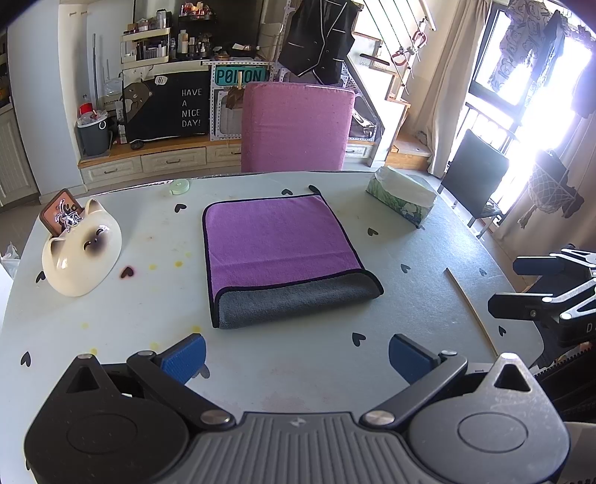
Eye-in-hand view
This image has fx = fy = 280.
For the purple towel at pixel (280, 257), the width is 30 cm.
